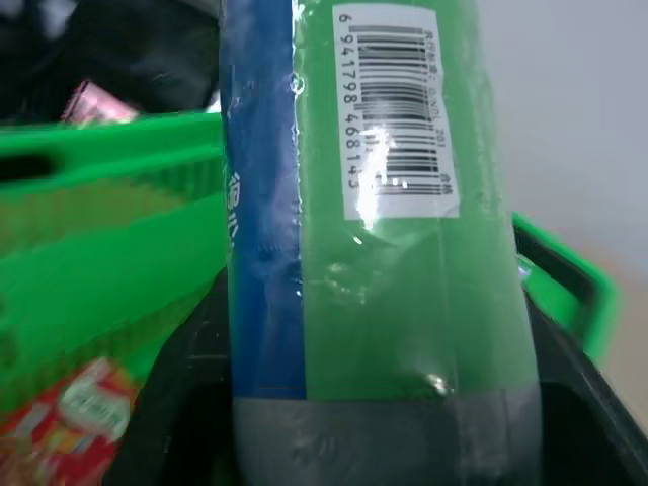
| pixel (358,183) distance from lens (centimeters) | 5.7 |
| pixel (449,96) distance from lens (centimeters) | 6.1 |
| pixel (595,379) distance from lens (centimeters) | 6.3 |
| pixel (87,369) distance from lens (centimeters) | 21.9 |
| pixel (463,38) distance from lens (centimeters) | 6.3 |
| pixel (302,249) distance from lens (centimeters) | 5.6 |
